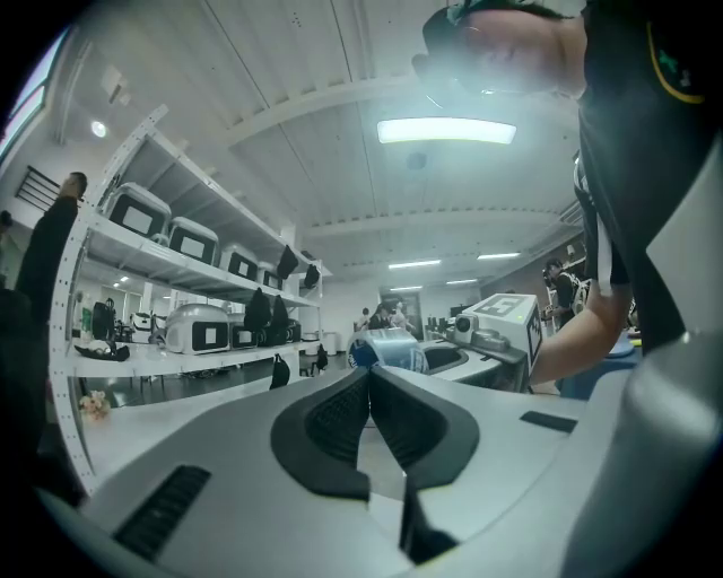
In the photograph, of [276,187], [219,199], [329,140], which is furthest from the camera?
[276,187]

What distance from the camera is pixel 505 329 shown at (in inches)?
5.91

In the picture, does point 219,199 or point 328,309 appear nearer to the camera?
point 219,199

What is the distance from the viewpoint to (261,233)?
1.088 meters

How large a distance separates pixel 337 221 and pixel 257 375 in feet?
10.504

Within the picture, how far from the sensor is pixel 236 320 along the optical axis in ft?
3.087

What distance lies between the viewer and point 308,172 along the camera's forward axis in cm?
171.6

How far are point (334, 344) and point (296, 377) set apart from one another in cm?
332.6

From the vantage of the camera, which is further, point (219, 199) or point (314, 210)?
point (314, 210)

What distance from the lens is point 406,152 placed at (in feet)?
5.006

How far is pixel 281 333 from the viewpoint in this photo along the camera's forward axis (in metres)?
1.349

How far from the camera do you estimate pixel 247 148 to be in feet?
4.076

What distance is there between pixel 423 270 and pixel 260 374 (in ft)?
16.214

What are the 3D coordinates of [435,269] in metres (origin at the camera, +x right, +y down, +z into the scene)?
(2.134, -0.526, 4.870)

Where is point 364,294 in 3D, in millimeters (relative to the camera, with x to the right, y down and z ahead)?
(4, 223, 5137)

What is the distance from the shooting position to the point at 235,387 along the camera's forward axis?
1.212 m

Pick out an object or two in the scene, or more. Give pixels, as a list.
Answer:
- tape [389, 350]

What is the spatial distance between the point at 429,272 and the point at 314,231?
12.027 ft
